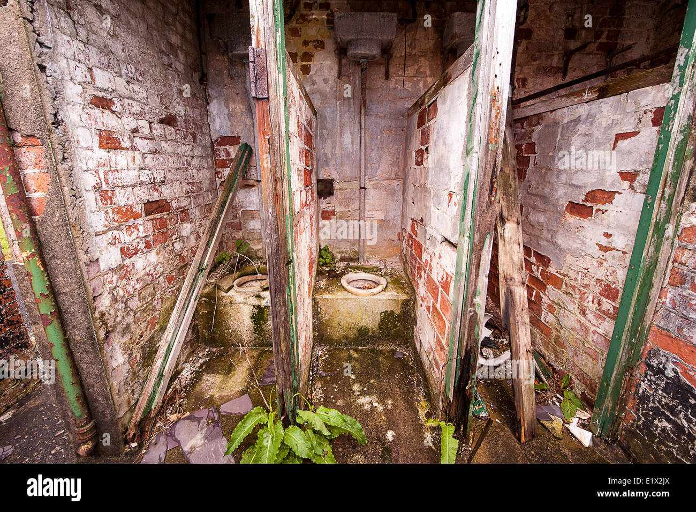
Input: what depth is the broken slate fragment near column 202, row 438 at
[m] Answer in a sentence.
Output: Measured from the camera, the broken slate fragment near column 202, row 438 is 1.54 metres away.
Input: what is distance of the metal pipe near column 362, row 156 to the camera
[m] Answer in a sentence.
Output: Relative to the camera, the metal pipe near column 362, row 156 sits at a depth of 2.40 metres.
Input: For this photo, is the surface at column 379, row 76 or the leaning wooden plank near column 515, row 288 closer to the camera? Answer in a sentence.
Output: Of the surface at column 379, row 76 and the leaning wooden plank near column 515, row 288, nearest the camera position is the leaning wooden plank near column 515, row 288.
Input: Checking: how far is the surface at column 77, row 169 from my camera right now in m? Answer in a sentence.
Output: The distance from the camera to the surface at column 77, row 169 is 1.25 metres.
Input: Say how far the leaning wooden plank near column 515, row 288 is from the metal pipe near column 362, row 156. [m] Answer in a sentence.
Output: Between the leaning wooden plank near column 515, row 288 and the metal pipe near column 362, row 156, the distance is 1.39 metres.
